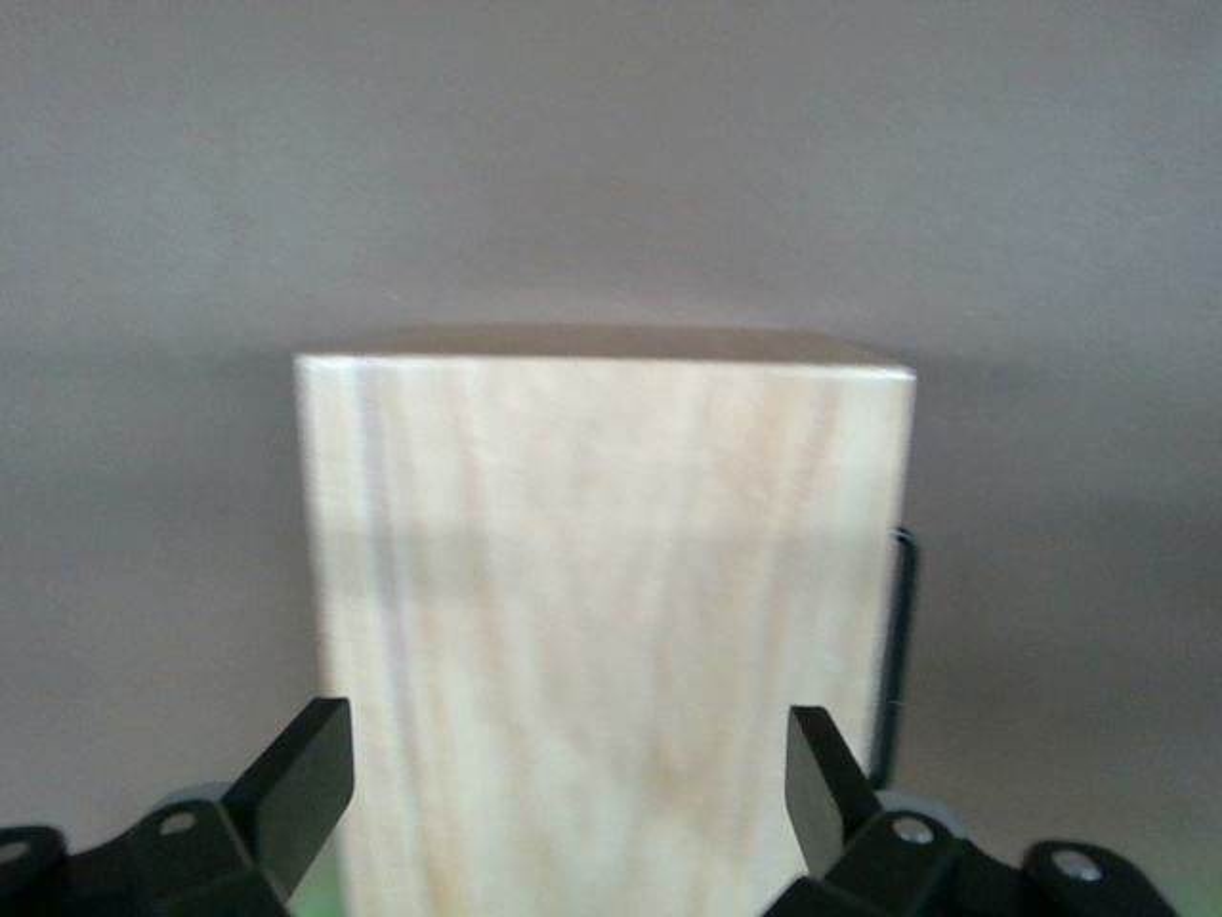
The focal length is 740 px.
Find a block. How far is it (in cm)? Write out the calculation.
Position in the image: (600, 545)
Endpoints: (319, 620), (886, 620)
Size in the image = 886 - 319 = 567 px
Actual size ≈ 26.1 cm
Depth = focal length * actual size / size in the image = 740 * 26.1 / 567 = 34.1 cm
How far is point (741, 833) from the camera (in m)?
0.37
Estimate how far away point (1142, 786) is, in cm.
60.0
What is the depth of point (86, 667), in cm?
58.6
